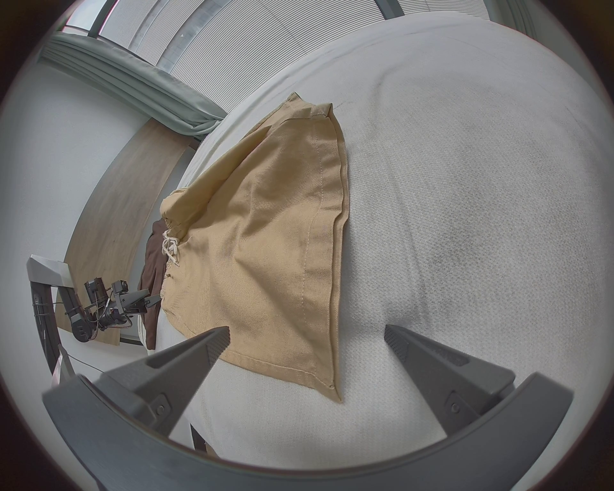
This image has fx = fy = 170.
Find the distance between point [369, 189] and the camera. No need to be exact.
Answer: 0.11 m.
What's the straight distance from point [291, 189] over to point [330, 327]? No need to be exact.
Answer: 0.13 m.
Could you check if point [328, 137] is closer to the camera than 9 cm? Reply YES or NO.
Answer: NO.
